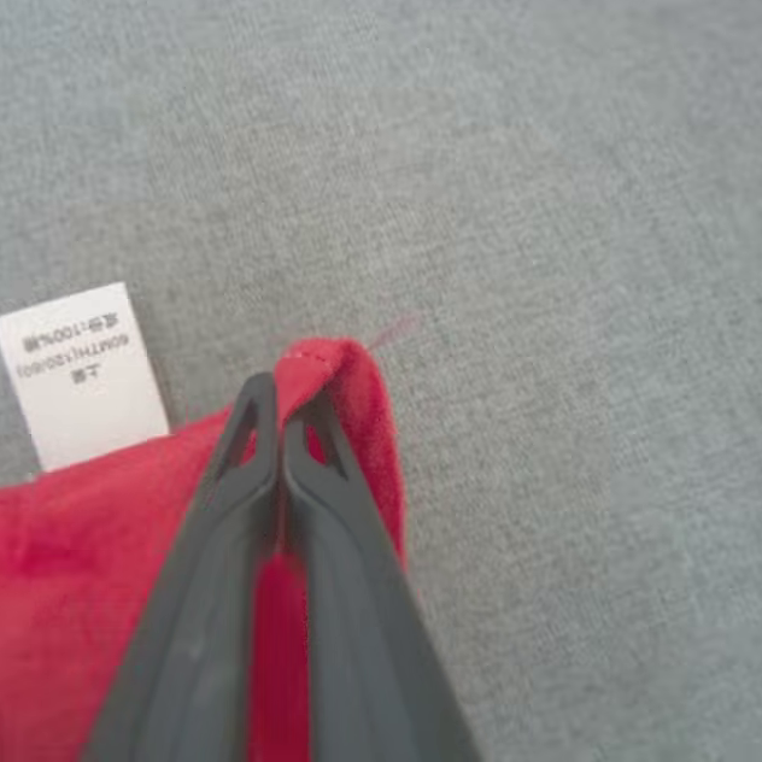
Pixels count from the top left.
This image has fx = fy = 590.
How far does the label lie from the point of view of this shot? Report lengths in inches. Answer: around 5.4 inches
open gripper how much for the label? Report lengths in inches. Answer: around 1.2 inches
